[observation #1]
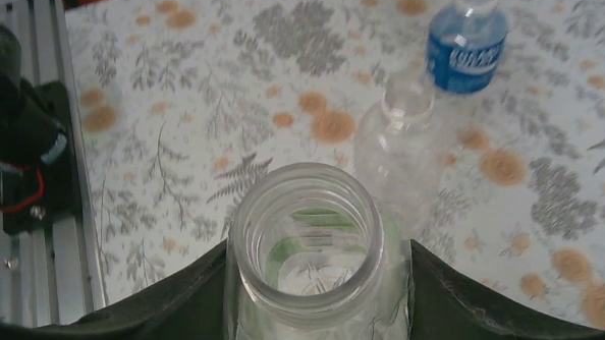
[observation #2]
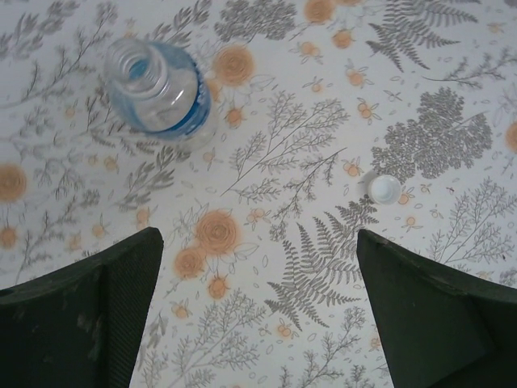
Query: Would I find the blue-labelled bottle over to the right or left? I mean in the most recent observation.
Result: Left
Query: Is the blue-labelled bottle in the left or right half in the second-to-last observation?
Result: Right
